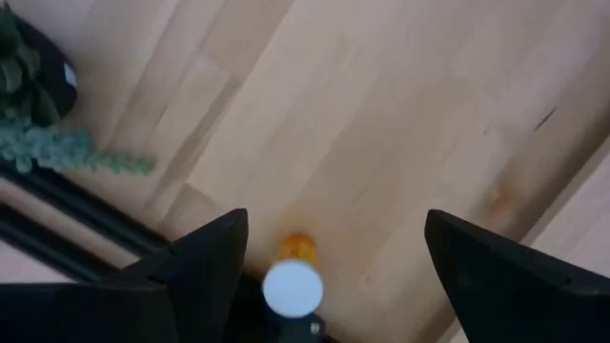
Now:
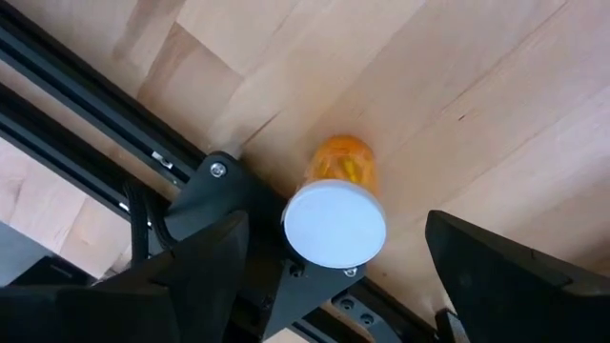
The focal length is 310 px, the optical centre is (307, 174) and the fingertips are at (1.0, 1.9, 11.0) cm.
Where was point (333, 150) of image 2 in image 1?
[288, 245]
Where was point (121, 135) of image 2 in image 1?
[141, 251]
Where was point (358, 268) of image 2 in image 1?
[320, 325]
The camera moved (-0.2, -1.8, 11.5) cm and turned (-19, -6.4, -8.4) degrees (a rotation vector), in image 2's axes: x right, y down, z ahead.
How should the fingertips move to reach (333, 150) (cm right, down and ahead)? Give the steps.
Match in image 1: (288, 245)
Lens distortion: small, but the point shifts too little to triangulate reliably
Estimated depth ~ 17.0 cm
Right of the camera = (x - centre x) * depth / focal length = (333 - 307) * 17.0 / 310 = 1.4 cm
Down from the camera = (y - centre y) * depth / focal length = (150 - 174) * 17.0 / 310 = -1.3 cm
From the fingertips = (right, down, depth) - fingertips = (1.4, -1.3, 17.0) - (1.0, 1.9, 11.0) = (0.4, -3.2, 6.0) cm
Is that point where the fingertips would close? no
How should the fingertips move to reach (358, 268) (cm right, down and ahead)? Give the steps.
Match in image 1: (320, 325)
Lens distortion: small
With the camera's turn undone = (320, 325) rotated by (19, 6.4, 8.4) degrees = (339, 215)
Disparity in y = 215 - 268 = -53 px
Pixels from centre = 215 - 174 = 41 px
Depth = (focal length * move down - pixels from centre * move ahead) / disparity = (310 * (-1.8) - 41 * 11.5) / (-53) = (-558 - 471.5) / (-53) = -1029.5 / (-53) = 19.4 cm
Right of the camera = (x - centre x) * depth / focal length = (358 - 307) * 19.4 / 310 = 3.2 cm
Down from the camera = (y - centre y) * depth / focal length = (268 - 174) * 19.4 / 310 = 5.9 cm
From the fingertips = (right, down, depth) - fingertips = (3.2, 5.9, 19.4) - (1.0, 1.9, 11.0) = (2.2, 4.0, 8.4) cm
Is that point where the fingertips would close? no
